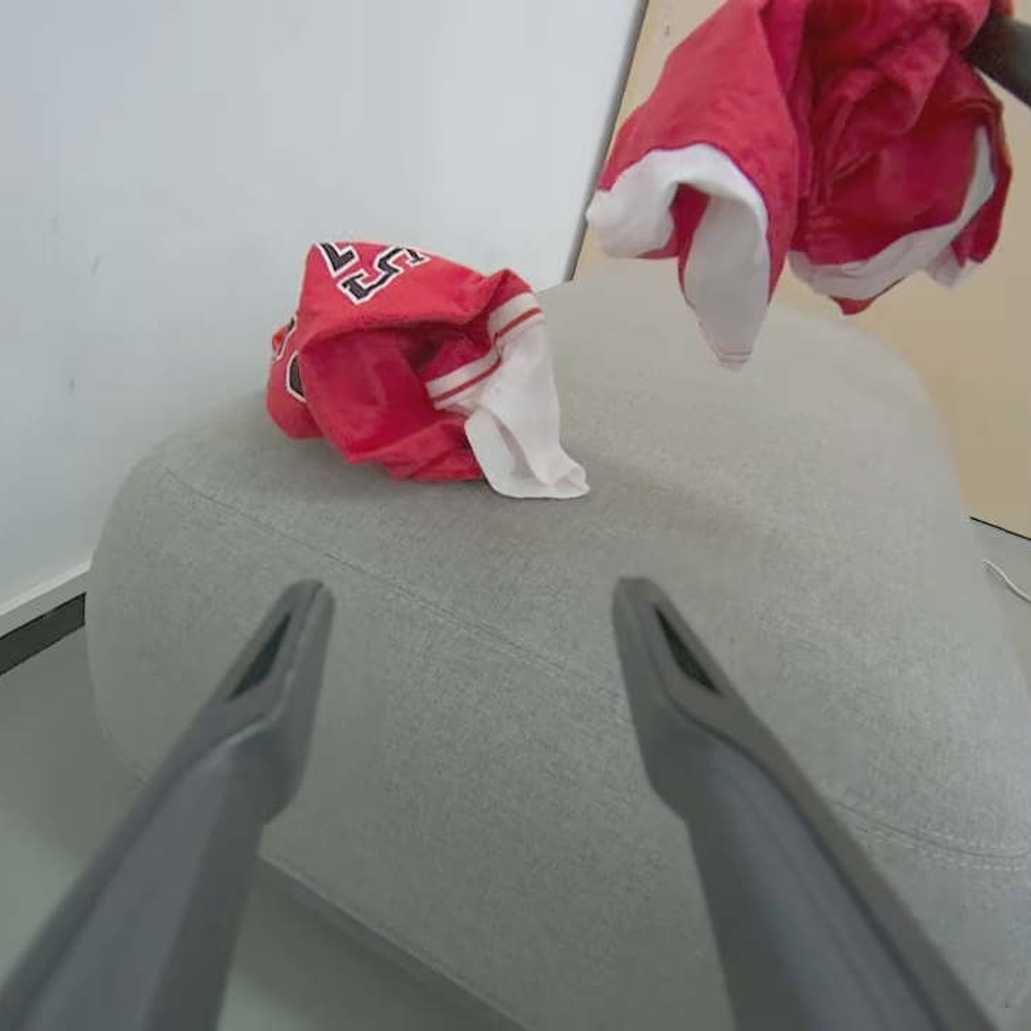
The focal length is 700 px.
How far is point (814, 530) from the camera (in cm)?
41.0
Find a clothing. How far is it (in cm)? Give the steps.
Location: (414, 377)
Opposite edges: (419, 480), (453, 264)
Apparent size = √((453 - 419)² + (480 - 264)²) = 219 px
Physical size ≈ 11.7 cm
Depth = focal length × physical size / apparent size = 700 × 11.7 / 219 = 37.4 cm
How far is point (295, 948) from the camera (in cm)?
49.7
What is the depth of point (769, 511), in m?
0.414
